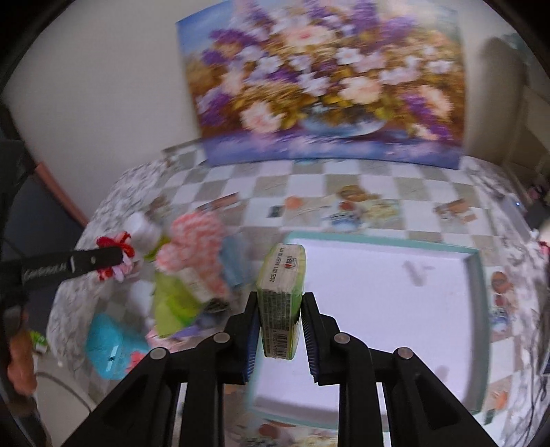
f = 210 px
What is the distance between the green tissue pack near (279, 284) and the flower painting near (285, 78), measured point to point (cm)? 39.5 cm
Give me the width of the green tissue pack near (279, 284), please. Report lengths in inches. 0.8 in
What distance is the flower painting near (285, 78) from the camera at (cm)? 31.2 cm
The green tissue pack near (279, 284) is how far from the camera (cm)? 9.5 cm
